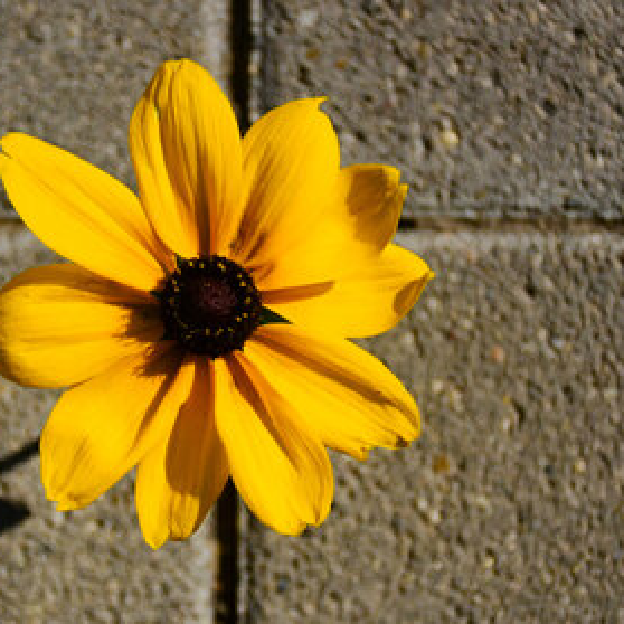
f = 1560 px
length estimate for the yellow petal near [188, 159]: 3 cm
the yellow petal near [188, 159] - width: 2 cm
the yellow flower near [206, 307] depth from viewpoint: 27 cm
